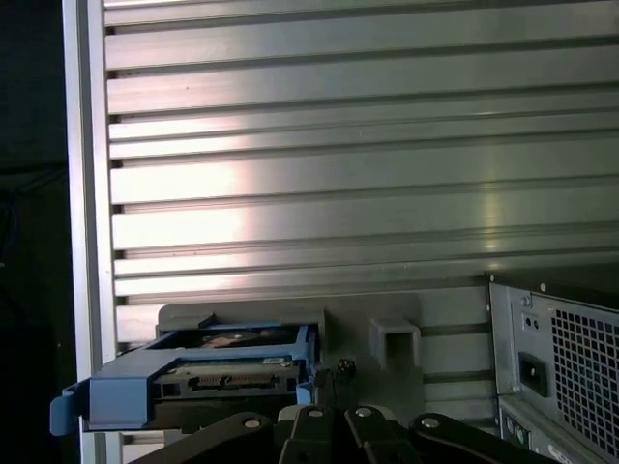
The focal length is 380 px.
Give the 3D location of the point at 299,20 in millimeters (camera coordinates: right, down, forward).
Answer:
(-9, -186, 328)

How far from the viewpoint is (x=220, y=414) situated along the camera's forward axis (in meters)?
0.17

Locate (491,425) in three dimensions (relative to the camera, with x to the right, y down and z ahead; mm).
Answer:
(152, 159, 317)

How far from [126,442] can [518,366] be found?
33.3 cm

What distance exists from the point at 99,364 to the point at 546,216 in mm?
404

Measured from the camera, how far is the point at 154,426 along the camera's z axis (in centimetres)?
17.0

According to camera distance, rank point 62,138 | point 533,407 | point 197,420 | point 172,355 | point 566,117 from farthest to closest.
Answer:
point 62,138 → point 566,117 → point 533,407 → point 172,355 → point 197,420

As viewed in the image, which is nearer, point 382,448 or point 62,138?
point 382,448

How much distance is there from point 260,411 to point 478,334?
22.1 centimetres

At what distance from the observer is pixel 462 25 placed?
32.3cm

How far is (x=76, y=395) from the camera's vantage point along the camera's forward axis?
168mm

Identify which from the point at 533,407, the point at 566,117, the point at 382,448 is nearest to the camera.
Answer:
the point at 382,448

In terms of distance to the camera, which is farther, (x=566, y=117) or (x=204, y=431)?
(x=566, y=117)

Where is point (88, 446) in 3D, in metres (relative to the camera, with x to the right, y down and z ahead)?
(-0.190, 0.180, 0.325)

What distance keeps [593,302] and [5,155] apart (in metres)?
1.51

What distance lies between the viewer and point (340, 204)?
12.80 inches

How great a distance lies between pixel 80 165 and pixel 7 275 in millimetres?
1116

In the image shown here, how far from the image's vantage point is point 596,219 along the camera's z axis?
31.9cm

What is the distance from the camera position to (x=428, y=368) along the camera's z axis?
320 millimetres

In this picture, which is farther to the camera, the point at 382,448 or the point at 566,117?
the point at 566,117

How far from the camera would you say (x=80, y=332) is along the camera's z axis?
0.33 metres

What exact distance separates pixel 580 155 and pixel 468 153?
0.312ft

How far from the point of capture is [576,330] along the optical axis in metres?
0.23
